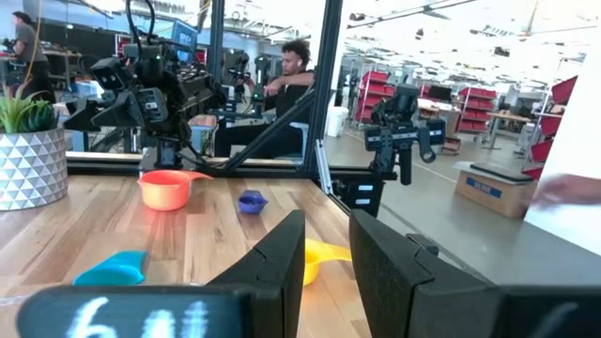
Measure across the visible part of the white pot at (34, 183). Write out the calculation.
Physical size ~ 12.2 cm
Opposite edges: (30, 133), (34, 206)
Size in the image = sqrt((34 - 30)**2 + (206 - 133)**2) = 73 px
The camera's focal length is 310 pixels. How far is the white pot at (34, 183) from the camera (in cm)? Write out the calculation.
Distance from the camera = focal length * physical size / size in the image = 310 * 12.2 / 73 = 51.8 cm
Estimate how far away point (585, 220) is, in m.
2.78
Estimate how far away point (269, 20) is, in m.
4.51
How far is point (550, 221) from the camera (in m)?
3.04
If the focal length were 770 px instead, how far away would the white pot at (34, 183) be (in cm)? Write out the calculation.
Distance from the camera = focal length * physical size / size in the image = 770 * 12.2 / 73 = 128.7 cm
